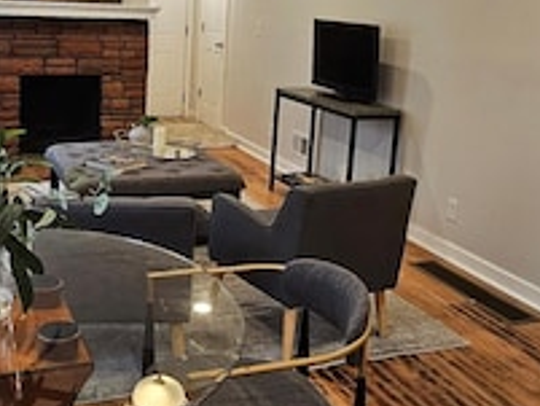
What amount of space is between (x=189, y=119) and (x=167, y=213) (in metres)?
5.17

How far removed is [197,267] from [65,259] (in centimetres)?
44

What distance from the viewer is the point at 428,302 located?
3.87m

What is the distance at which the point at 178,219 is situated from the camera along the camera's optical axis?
2.97m

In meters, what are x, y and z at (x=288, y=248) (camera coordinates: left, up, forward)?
(-0.06, -0.17, 2.97)

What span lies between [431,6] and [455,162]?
0.97m

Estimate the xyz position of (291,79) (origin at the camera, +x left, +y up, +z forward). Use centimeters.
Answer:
(-15, 106, 597)

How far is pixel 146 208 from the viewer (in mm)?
2903

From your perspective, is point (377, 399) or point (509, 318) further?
point (509, 318)

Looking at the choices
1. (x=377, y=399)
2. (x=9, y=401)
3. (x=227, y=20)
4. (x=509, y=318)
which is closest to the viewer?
(x=9, y=401)

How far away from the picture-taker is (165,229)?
2.97 m

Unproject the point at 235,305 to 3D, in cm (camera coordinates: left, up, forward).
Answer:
(12, -30, 221)

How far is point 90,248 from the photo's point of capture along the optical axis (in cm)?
245

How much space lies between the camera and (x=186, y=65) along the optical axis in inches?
312

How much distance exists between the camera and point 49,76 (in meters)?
6.07

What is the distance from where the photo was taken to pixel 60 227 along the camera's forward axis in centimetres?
268

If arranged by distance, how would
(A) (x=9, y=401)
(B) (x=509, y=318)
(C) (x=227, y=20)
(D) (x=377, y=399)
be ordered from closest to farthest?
(A) (x=9, y=401) < (D) (x=377, y=399) < (B) (x=509, y=318) < (C) (x=227, y=20)

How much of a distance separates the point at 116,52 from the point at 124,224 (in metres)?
3.72

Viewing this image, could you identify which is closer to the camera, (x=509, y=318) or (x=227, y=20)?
(x=509, y=318)

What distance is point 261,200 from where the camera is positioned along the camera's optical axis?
5.41 meters

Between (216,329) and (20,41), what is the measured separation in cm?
460

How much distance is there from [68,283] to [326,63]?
3.43 metres
